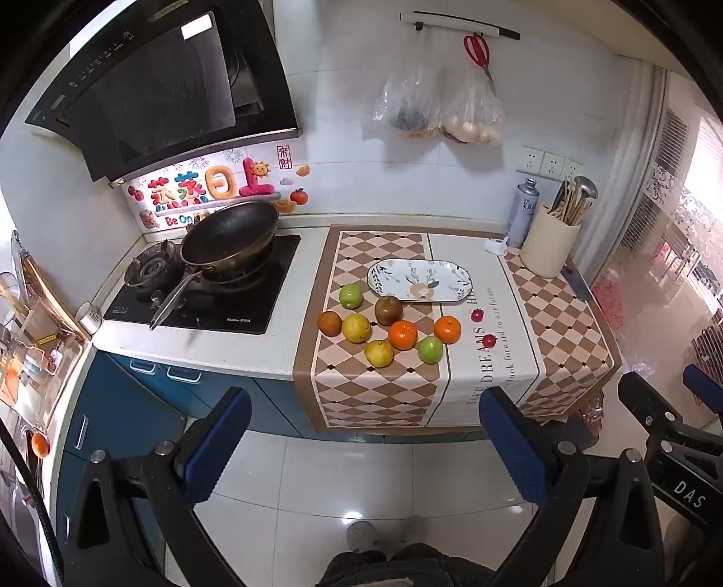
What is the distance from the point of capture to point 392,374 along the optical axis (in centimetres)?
55.6

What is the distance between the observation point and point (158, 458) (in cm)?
5.9

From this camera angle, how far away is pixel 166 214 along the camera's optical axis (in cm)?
90.3

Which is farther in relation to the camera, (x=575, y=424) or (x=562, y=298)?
(x=575, y=424)

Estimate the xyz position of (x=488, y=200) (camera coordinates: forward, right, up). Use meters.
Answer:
(0.819, 0.427, 0.362)

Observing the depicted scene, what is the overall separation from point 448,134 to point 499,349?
593mm

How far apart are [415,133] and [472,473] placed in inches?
52.85

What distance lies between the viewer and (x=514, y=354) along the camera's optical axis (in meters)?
0.572

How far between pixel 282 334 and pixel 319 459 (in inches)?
31.10

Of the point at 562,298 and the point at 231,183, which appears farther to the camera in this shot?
the point at 231,183

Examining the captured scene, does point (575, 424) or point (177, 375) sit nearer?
point (177, 375)

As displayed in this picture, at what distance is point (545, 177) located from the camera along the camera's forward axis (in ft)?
2.301

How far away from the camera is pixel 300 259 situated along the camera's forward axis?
2.680ft

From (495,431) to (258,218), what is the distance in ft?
2.759

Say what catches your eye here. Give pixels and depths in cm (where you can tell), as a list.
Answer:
- empty oval patterned plate [420,281]: 72.9 cm
- spray can [522,212]: 74.7 cm
- checkered cloth [375,398]: 60.2 cm
- knife [576,282]: 71.7 cm
- range hood [154,86]
- beige utensil holder [549,246]: 66.7 cm

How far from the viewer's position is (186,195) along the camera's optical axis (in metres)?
0.847

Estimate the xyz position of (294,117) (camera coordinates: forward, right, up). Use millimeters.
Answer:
(579, -178, 494)

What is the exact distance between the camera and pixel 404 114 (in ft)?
1.770
